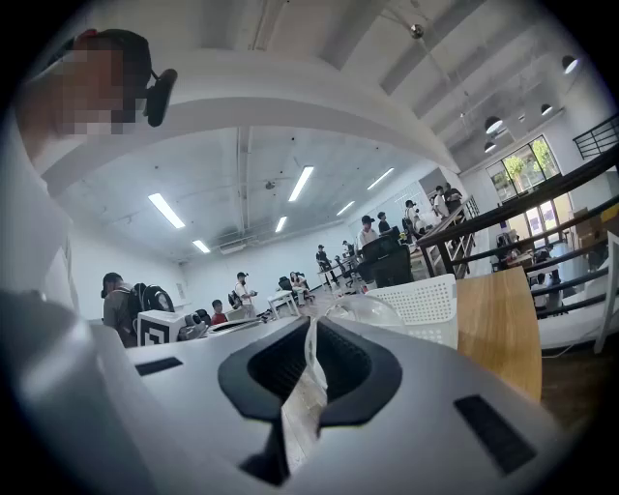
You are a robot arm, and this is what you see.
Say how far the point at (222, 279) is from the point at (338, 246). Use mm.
4596 mm.

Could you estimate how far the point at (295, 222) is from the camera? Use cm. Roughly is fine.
557 cm.

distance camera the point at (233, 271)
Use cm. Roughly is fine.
490 cm.

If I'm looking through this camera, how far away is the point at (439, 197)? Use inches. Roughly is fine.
121 in.

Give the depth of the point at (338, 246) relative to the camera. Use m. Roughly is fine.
5.83 m.

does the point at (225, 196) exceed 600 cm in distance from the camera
No.

